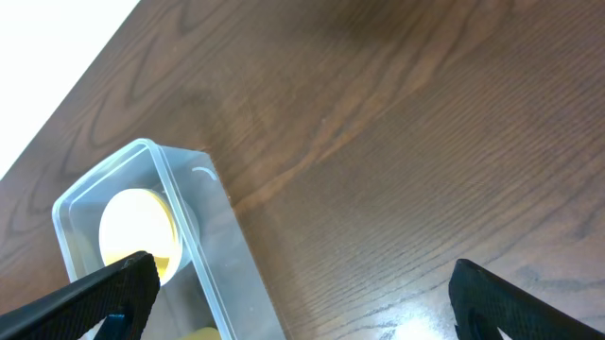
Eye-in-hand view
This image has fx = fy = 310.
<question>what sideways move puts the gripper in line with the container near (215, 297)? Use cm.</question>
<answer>7.7 cm left</answer>
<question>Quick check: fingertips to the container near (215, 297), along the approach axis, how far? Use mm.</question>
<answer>129 mm</answer>
